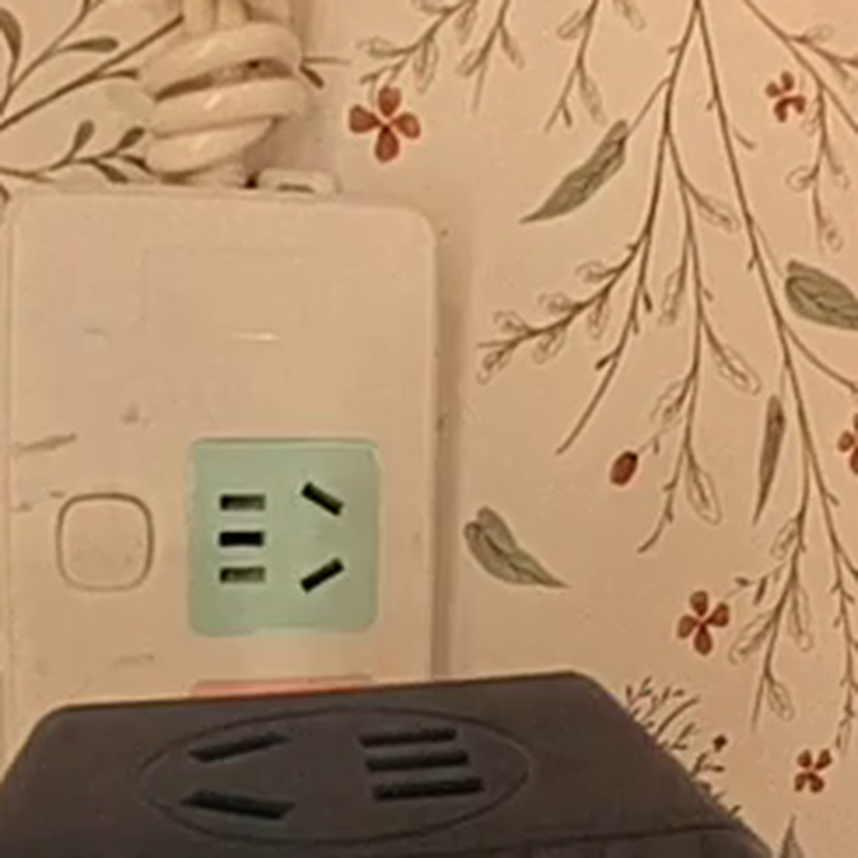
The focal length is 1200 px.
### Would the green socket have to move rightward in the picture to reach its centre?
yes

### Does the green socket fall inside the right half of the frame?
no

